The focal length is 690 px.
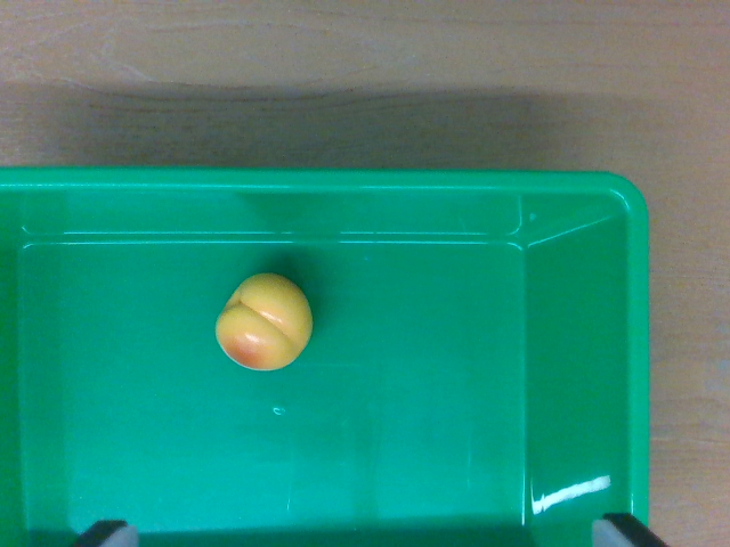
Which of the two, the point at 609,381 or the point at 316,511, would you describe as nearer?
the point at 609,381

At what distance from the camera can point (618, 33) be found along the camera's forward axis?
490 millimetres

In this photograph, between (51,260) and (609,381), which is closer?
(609,381)

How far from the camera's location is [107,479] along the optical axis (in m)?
0.475

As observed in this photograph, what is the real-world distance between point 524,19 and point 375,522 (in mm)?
364

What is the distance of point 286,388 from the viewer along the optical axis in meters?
0.481

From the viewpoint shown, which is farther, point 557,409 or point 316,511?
point 316,511

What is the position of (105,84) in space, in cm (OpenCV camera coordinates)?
(-17.8, -13.3, 47.4)

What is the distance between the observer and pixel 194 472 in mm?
478

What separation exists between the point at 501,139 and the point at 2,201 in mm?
315

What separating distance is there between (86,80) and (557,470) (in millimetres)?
404

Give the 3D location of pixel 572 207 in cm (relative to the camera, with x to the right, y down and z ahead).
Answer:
(11.3, -4.1, 39.2)

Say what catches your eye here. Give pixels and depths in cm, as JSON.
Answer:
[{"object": "green plastic bin", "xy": [582, 296], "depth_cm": 41.4}, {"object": "small yellow-orange peach", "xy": [264, 321], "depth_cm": 42.9}, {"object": "light wooden tabletop", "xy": [365, 68], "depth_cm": 48.2}]

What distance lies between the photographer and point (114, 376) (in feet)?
1.558

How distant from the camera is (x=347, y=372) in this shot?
48.3 centimetres

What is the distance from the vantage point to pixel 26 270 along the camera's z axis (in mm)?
471

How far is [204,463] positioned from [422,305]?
184 millimetres

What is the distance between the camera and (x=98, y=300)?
0.474 metres
